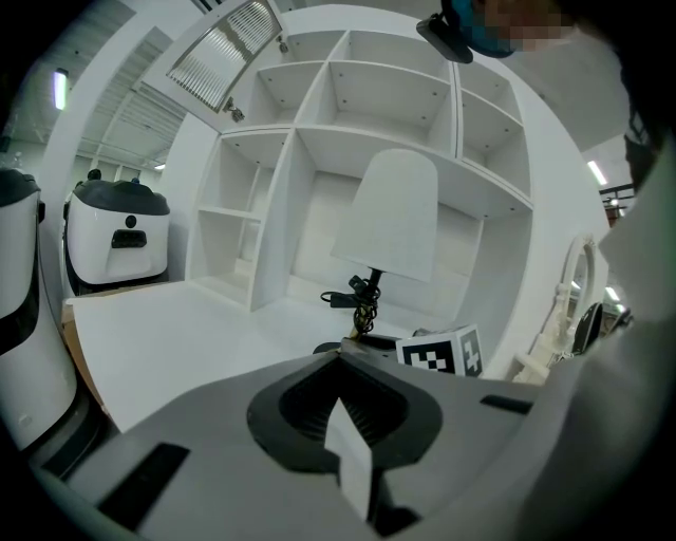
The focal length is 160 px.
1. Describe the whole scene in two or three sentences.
A fisheye view shows a white desk with a tall hutch of empty compartments, one of which has a ribbed glass door standing open. On the desk are a lamp with a bundled cable and a box with black-and-white square markers, while part of a grey device fills the foreground. Rounded white and black machines stand on the left, and a partly visible person is at the top right.
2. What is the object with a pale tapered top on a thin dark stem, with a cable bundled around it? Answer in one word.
Lamp
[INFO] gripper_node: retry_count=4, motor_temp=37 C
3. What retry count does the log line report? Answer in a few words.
4 retries
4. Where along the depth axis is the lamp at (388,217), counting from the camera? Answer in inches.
Around 7.1 inches.
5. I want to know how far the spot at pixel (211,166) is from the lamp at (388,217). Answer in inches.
About 22.1 inches.
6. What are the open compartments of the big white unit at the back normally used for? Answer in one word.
Storage
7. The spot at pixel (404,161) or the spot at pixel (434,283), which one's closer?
The spot at pixel (404,161), by the look of it.
